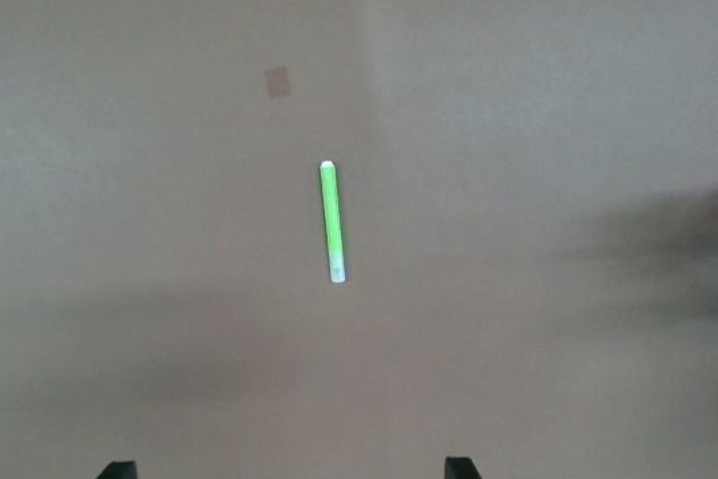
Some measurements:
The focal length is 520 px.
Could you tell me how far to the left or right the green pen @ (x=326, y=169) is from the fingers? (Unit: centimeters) Right by 1.0 cm
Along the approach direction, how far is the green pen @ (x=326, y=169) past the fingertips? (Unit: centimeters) ~40.7 cm
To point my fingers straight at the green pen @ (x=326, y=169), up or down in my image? Up
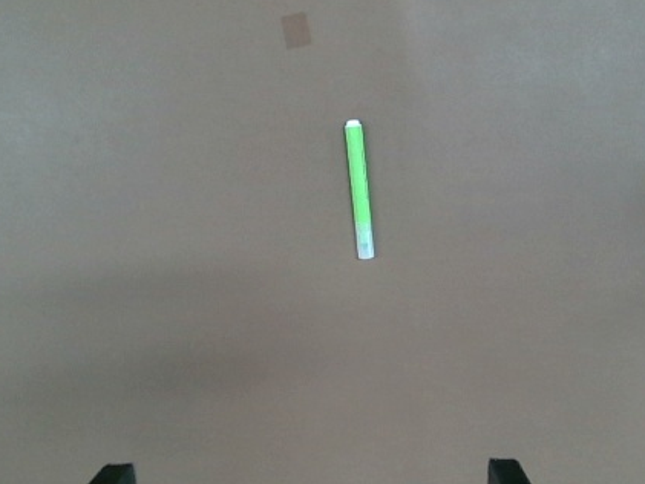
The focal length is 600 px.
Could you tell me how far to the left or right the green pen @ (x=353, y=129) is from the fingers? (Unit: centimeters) Right by 1.0 cm
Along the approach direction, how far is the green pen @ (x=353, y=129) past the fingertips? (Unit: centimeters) ~40.7 cm
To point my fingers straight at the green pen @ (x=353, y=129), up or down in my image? Up
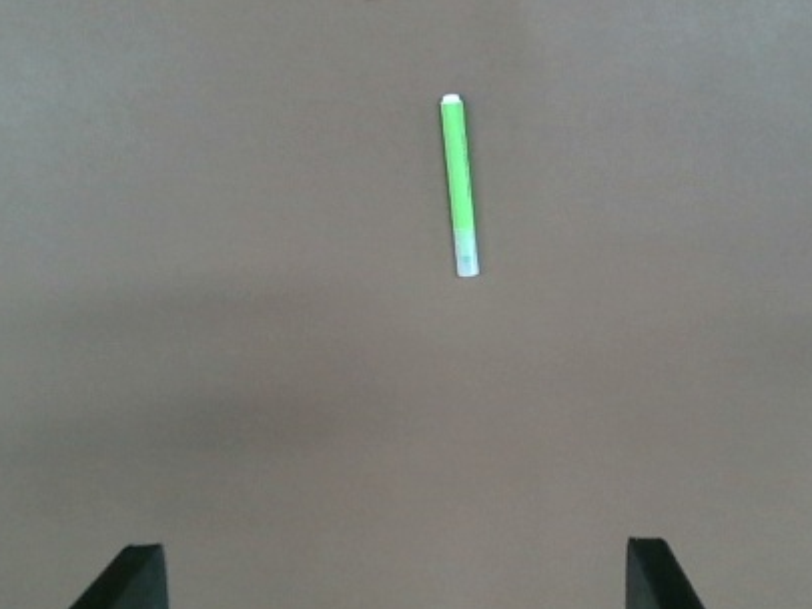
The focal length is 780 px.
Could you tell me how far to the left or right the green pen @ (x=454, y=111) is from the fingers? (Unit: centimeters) Right by 1.3 cm
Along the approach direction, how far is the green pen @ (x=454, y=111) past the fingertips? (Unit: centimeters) ~40.5 cm
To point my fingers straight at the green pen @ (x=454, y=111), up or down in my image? Up
